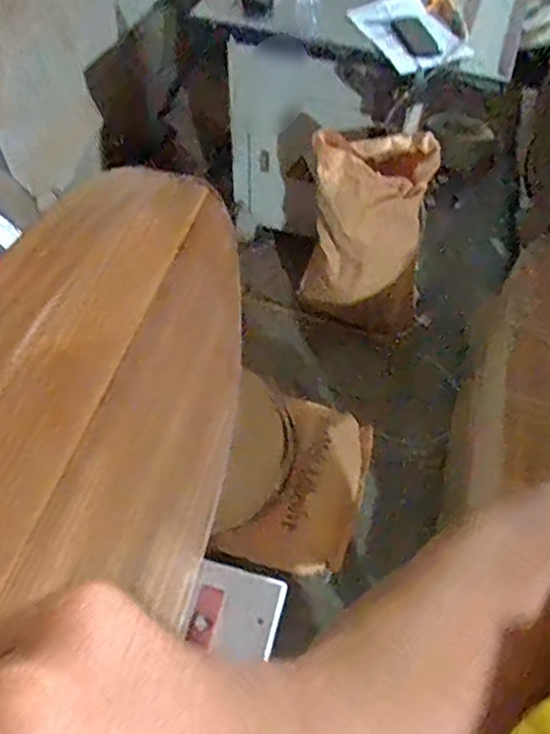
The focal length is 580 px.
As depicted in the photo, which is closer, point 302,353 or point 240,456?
point 240,456

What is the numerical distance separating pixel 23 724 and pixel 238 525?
1306mm

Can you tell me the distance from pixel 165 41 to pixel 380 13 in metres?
0.939

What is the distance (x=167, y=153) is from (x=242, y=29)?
78.3 centimetres

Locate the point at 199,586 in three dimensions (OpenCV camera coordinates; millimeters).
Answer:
(-90, 263, 693)

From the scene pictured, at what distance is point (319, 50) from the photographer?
153.8 centimetres

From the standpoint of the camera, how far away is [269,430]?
4.364 feet

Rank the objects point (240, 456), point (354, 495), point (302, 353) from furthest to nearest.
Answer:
point (302, 353), point (354, 495), point (240, 456)

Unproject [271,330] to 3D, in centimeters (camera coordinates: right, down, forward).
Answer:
(-1.1, -13.0, 206.5)

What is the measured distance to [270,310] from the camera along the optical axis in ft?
6.654

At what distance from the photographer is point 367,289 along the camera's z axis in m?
1.816

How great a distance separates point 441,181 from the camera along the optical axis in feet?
7.191

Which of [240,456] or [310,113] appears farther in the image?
[310,113]

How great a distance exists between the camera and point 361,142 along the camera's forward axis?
1.638 metres

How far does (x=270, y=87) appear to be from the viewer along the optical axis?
1640 millimetres

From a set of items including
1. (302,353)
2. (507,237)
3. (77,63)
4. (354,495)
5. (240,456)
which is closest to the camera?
(240,456)

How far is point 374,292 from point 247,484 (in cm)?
79.4

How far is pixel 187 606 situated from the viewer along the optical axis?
683 millimetres

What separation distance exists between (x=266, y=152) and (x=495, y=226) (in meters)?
0.968

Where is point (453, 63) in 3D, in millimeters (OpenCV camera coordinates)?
(415, -707, 1347)

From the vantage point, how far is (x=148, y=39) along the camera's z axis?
192.6 cm

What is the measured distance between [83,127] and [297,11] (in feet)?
2.231

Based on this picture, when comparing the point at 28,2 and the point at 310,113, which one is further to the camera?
the point at 310,113
